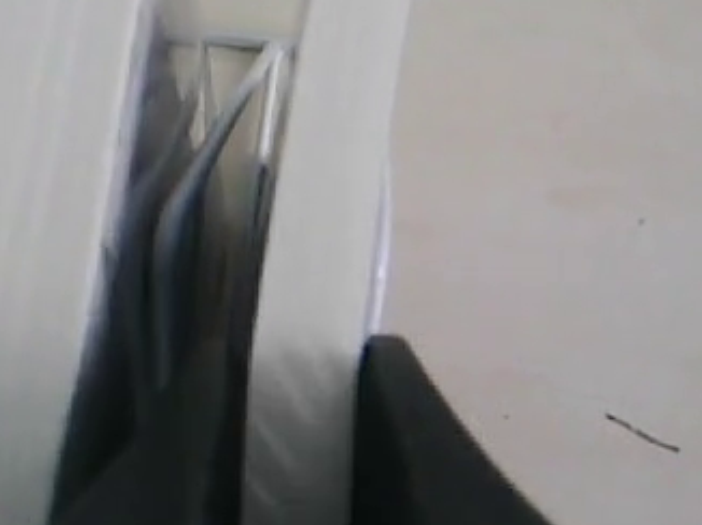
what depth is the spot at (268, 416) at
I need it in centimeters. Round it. 11 centimeters.
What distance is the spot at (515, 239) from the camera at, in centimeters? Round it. 33 centimeters.
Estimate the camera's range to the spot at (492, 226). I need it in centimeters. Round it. 33 centimeters.
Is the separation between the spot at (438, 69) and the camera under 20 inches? Yes.
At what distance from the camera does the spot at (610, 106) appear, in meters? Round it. 0.33 meters.
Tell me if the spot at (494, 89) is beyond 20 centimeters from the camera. Yes.
